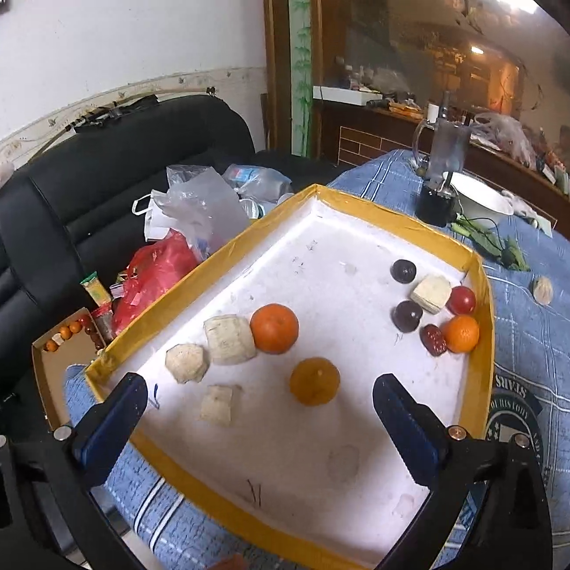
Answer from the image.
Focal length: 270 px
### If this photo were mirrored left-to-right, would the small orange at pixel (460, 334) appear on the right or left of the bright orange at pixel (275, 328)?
Left

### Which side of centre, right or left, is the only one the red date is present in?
Right

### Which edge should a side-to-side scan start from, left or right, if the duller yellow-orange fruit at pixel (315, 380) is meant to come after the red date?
Right

